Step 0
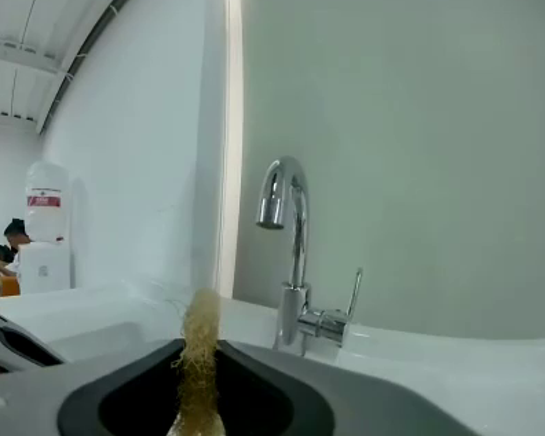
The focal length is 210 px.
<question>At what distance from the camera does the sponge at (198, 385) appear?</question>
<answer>about 0.074 metres</answer>
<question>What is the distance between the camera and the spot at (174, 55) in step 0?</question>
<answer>about 0.558 metres</answer>
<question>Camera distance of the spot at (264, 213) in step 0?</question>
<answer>about 0.163 metres</answer>
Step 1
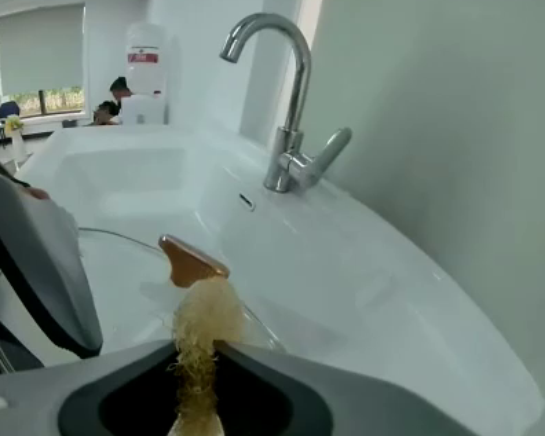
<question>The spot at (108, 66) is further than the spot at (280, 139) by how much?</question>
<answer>about 1.852 metres</answer>
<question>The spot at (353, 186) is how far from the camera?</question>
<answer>about 0.480 metres</answer>
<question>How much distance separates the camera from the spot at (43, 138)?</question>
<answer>about 2.238 metres</answer>
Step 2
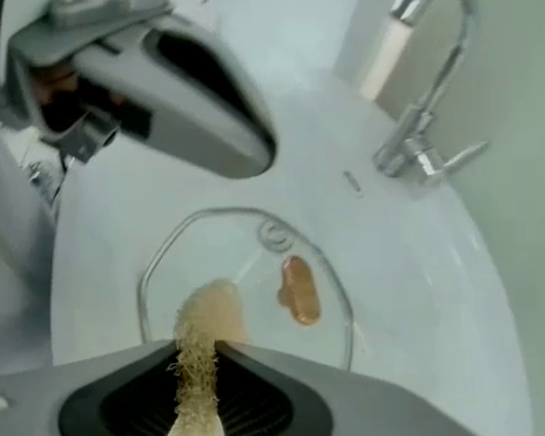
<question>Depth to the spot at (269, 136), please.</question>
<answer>about 0.108 metres</answer>
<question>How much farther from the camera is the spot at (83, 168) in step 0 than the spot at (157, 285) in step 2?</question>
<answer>0.559 metres</answer>
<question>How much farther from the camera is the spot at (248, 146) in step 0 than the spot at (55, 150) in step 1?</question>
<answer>0.270 metres</answer>
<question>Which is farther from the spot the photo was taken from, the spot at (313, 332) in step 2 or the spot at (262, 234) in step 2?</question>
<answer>the spot at (262, 234) in step 2</answer>
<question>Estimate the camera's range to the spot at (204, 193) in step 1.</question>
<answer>about 0.475 metres</answer>
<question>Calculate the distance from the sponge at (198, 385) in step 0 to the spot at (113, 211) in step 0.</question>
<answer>about 0.782 metres</answer>
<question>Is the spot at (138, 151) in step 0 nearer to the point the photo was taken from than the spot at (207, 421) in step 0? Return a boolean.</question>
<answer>false</answer>
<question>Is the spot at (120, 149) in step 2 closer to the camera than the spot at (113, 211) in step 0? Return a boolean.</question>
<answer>true</answer>
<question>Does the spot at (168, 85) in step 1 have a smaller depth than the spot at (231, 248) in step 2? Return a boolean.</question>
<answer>false</answer>
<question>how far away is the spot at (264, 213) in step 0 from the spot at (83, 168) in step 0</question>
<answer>about 1.246 metres</answer>
